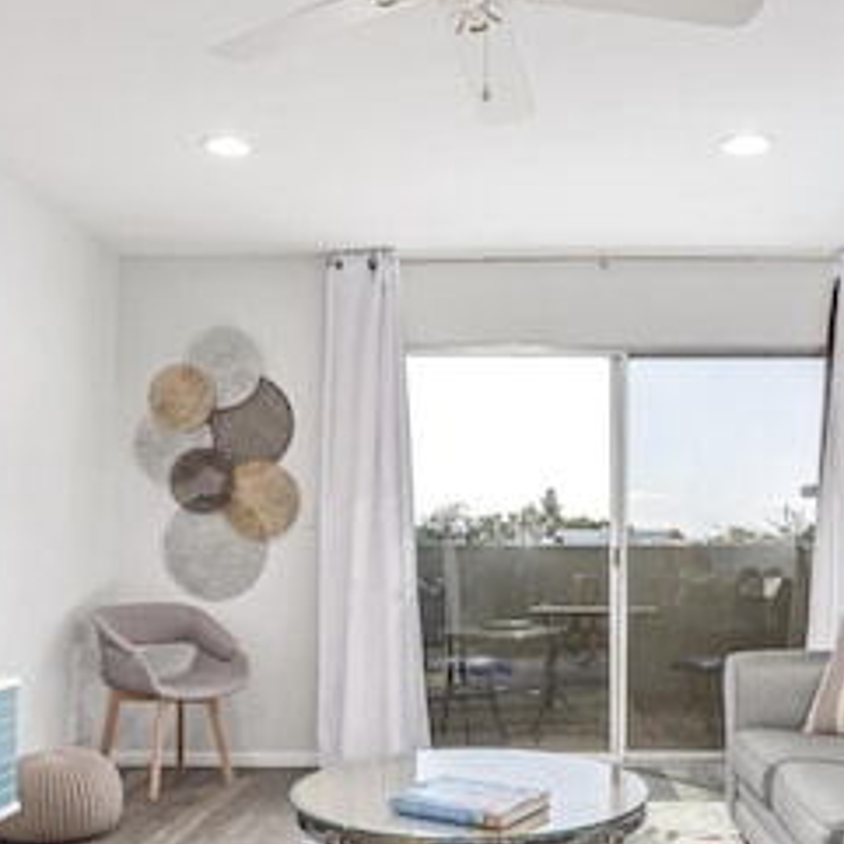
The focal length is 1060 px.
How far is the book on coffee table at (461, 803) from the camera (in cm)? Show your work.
Edges: (393, 795), (544, 814)
True size ~ 34.0 cm
Size in pixels = sqrt((544 - 393)**2 + (814 - 795)**2) = 152 px
Distance from the camera = focal length * true size / size in pixels = 1060 * 34.0 / 152 = 237.1 cm
